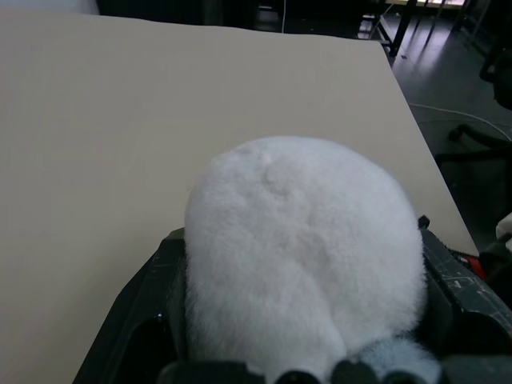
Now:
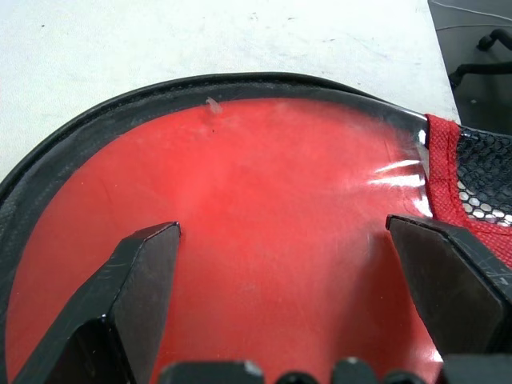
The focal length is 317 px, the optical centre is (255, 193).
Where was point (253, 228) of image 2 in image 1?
hidden
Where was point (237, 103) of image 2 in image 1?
hidden
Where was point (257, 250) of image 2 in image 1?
hidden
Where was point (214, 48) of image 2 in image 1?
hidden
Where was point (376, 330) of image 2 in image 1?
out of view
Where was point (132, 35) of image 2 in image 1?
hidden
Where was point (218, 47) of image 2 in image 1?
hidden
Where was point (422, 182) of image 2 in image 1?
hidden
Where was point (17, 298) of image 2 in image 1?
out of view
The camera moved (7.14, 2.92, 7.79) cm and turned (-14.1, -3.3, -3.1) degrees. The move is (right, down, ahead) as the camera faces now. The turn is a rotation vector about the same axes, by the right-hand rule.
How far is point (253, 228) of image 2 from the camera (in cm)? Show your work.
Same point in image 1: hidden, so can't triangulate
Depth ≈ 10.9 cm
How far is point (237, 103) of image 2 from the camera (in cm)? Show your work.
Same point in image 1: hidden, so can't triangulate
Depth ≈ 13.0 cm
